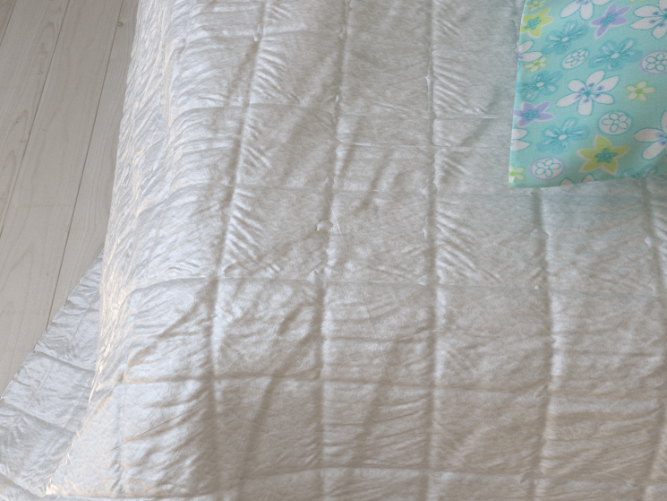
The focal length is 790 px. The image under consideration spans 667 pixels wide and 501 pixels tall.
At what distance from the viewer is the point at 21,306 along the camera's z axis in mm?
1172

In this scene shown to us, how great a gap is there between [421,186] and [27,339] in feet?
2.43

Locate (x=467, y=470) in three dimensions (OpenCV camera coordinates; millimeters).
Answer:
(102, 166, 637)

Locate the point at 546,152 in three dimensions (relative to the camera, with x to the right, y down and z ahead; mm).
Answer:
(153, -70, 573)

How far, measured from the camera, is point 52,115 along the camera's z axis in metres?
1.35

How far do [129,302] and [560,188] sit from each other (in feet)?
1.18

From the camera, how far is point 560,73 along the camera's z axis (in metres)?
0.60

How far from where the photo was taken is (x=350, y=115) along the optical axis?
2.23ft

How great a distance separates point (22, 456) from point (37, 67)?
0.72 m

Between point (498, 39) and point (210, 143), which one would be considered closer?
point (210, 143)

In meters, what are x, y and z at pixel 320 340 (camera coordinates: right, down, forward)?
(-0.01, 0.06, 0.59)

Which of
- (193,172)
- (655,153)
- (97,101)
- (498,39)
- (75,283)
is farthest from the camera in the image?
(97,101)

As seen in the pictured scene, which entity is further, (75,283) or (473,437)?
(75,283)

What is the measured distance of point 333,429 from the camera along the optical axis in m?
0.62

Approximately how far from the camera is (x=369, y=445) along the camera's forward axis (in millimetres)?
626

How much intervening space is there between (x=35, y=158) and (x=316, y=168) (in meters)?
0.83

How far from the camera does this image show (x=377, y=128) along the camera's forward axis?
26.4 inches

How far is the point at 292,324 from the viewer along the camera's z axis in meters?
0.59

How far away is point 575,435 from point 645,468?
6 centimetres

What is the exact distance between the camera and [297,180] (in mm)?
645

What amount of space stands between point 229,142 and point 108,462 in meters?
0.27

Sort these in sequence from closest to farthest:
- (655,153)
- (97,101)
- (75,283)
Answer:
1. (655,153)
2. (75,283)
3. (97,101)

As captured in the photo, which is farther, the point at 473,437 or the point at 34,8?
the point at 34,8
